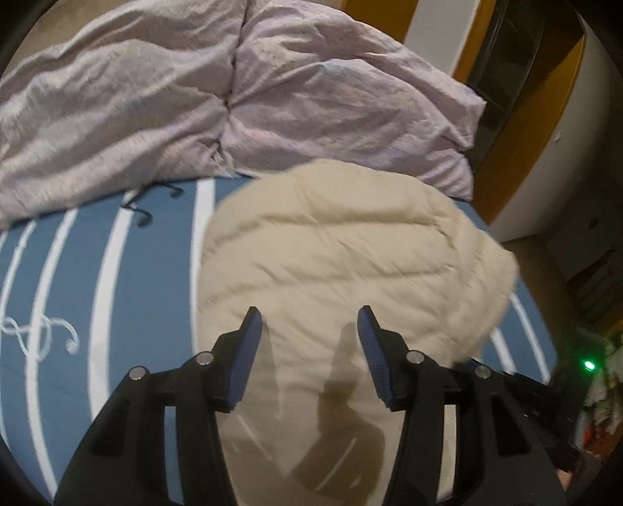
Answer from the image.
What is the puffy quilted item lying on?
A blue and white bedspread
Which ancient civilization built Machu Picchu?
The Inca
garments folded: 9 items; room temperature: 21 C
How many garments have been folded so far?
9 items have been folded.
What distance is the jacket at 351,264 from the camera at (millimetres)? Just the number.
156
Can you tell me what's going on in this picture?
Dark gripper fingers are held over a cream quilted garment on a bed, with pale crumpled fabric behind it.
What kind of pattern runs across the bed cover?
It has white stripes on a blue background.
